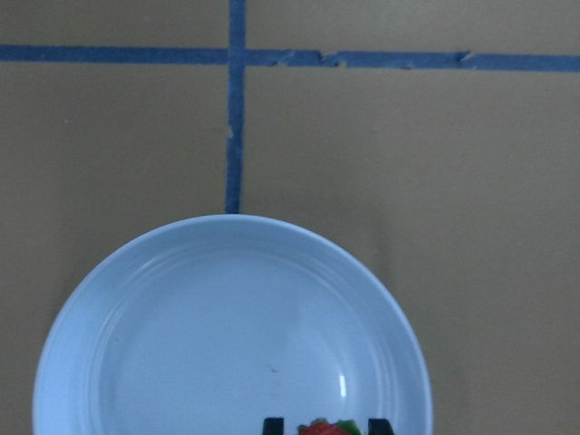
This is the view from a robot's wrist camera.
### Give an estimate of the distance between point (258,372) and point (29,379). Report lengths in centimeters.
approx 13.3 centimeters

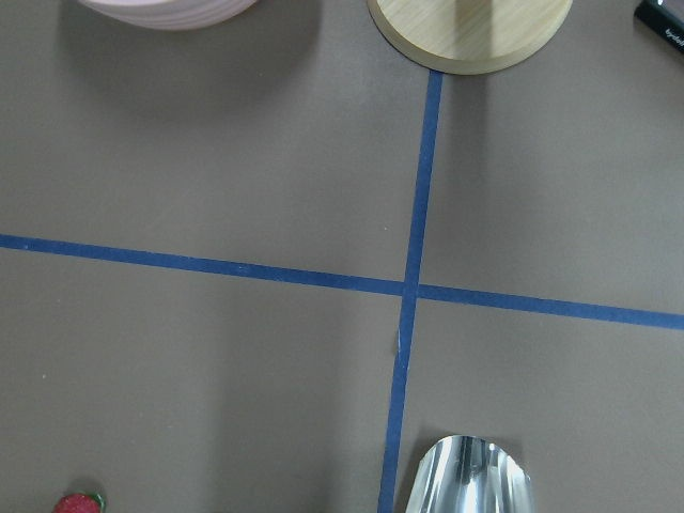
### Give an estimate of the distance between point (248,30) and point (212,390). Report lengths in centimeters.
approx 26.6 centimeters

